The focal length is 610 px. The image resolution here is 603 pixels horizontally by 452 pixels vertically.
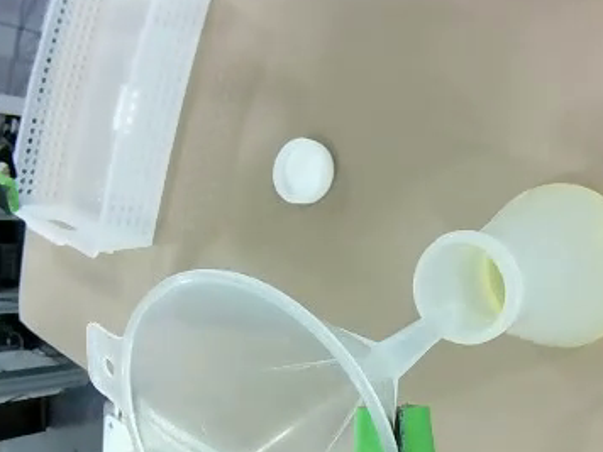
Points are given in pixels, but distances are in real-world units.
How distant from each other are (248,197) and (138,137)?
0.416 feet

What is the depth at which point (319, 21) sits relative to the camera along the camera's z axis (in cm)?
50.6

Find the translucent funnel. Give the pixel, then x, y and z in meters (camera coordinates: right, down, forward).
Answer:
(237, 376), at (-0.019, 0.044, 0.176)

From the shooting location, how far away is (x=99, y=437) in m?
2.24

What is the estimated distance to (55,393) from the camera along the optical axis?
2.32m

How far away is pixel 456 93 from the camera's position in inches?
16.85

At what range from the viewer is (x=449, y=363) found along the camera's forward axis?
421 mm

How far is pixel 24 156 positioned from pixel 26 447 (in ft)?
7.93

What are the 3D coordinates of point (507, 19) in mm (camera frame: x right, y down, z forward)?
(144, -151, 407)

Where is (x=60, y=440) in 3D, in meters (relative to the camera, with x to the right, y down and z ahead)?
(-1.065, 0.896, 2.399)

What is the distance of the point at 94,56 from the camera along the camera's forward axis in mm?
698

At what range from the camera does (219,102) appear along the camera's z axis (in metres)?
0.57

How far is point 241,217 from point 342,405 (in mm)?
387

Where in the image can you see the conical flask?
[549, 264]

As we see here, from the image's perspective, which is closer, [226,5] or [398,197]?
[398,197]

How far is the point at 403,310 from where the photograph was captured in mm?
445

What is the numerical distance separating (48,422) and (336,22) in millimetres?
2478

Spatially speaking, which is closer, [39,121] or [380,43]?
[380,43]

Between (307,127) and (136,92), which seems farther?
(136,92)

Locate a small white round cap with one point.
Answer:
(305, 171)
